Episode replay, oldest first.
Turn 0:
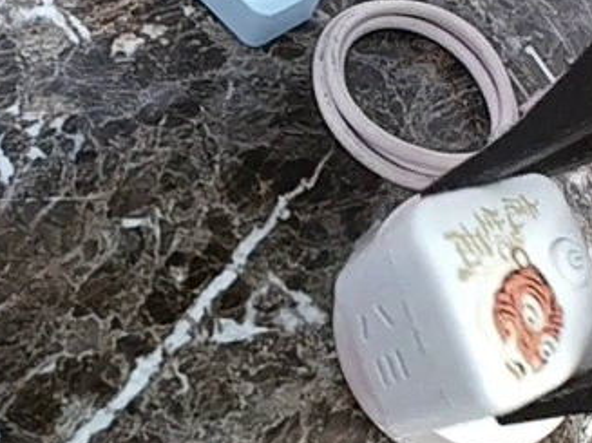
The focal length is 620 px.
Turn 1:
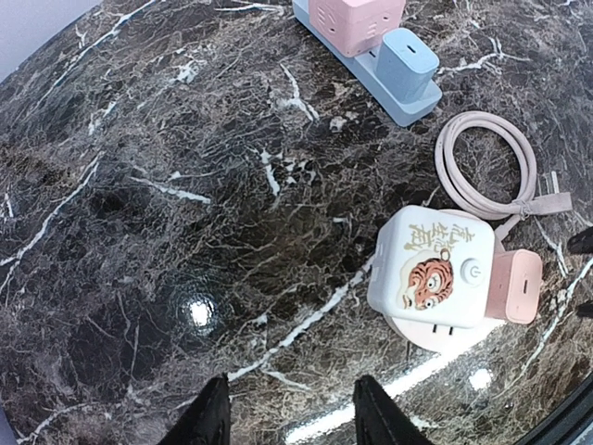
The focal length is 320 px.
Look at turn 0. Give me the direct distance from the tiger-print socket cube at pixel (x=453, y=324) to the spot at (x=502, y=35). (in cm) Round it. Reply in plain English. The Euclidean distance from the tiger-print socket cube at pixel (x=453, y=324) to the spot at (x=502, y=35) measures 23 cm.
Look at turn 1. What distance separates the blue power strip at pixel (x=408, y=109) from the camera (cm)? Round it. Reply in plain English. The blue power strip at pixel (x=408, y=109) sits 23 cm from the camera.
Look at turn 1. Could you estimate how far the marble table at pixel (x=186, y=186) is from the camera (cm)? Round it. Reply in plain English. The marble table at pixel (x=186, y=186) sits 26 cm from the camera.
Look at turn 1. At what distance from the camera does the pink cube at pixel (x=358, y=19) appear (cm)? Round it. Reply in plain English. In camera coordinates, the pink cube at pixel (x=358, y=19) has a depth of 19 cm.
